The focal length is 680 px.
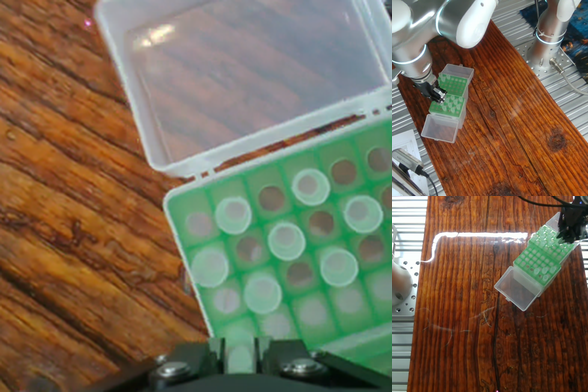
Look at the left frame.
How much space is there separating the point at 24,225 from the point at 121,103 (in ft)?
0.320

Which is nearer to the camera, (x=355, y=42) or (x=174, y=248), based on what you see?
(x=355, y=42)

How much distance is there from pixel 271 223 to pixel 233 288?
0.032 metres

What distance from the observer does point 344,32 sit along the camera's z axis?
1.294ft

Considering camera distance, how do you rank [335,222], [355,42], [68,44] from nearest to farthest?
[335,222]
[355,42]
[68,44]

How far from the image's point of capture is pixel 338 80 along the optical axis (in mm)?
398

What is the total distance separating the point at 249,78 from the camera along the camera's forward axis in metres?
0.399

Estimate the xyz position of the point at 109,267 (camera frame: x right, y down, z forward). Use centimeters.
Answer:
(-5.4, 4.5, 43.7)

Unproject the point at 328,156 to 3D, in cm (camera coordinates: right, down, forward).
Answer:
(5.6, -1.7, 28.6)

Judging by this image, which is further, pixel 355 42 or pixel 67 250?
pixel 67 250

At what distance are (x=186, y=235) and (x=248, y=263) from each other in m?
0.029

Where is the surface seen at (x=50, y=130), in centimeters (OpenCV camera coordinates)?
(-9.0, -4.1, 43.3)

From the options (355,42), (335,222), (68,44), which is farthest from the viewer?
(68,44)

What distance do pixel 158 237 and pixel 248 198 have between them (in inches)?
6.06

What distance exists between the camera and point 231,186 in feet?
0.952

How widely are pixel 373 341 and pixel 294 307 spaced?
0.123 feet

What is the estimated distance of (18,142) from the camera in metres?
0.435

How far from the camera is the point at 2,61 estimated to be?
0.431 metres

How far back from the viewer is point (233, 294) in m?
0.290

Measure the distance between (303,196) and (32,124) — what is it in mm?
214

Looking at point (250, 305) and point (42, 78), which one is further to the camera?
point (42, 78)

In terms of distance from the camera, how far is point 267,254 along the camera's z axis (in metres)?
0.288

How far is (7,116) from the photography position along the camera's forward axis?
0.434 meters
